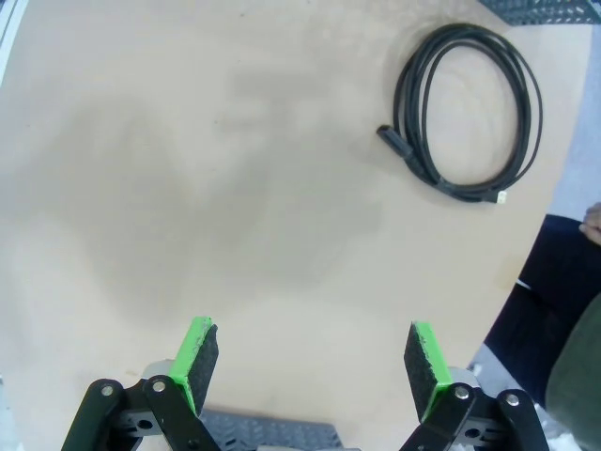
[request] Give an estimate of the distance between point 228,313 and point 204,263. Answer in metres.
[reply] I get 0.054 m.
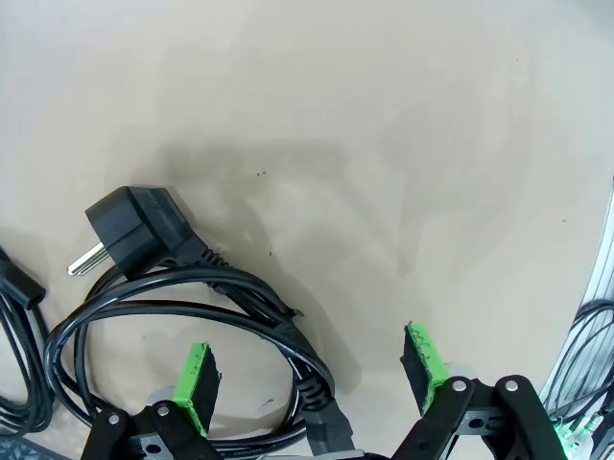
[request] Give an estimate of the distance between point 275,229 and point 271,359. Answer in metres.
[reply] I get 0.070 m.
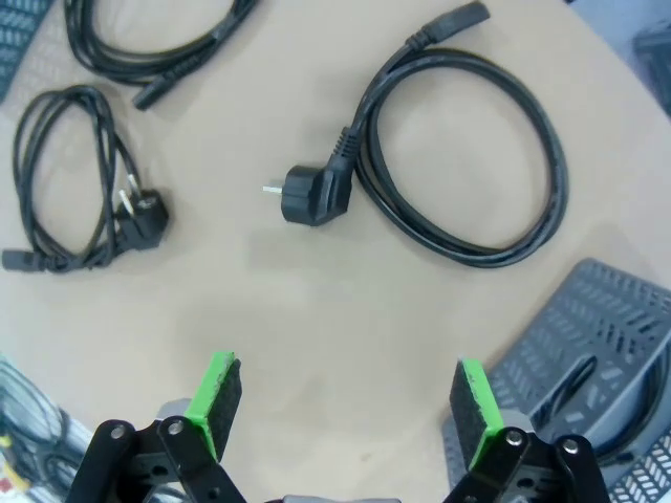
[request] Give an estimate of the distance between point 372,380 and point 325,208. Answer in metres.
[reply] I get 0.146 m.
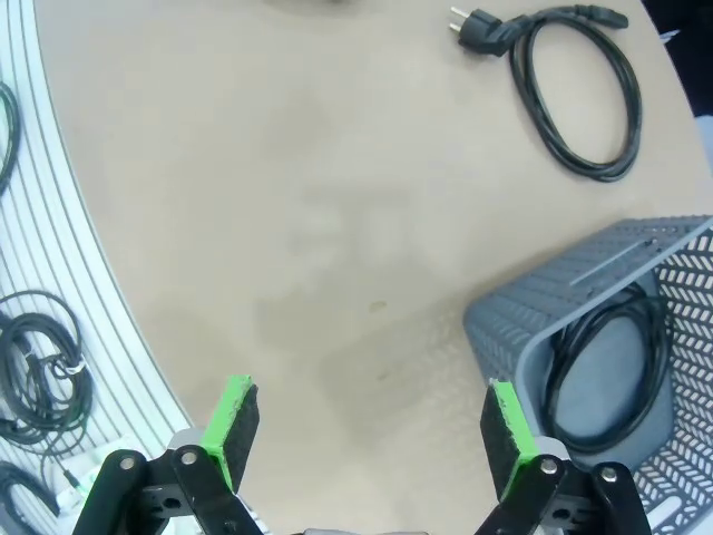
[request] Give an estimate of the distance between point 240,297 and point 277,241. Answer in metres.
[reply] I get 0.053 m.
